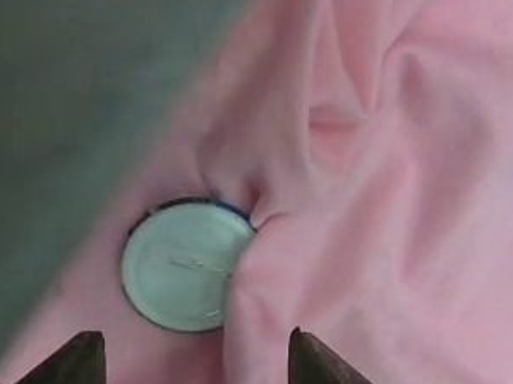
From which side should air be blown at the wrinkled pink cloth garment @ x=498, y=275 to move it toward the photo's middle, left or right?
right
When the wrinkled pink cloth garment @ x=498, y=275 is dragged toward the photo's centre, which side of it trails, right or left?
right
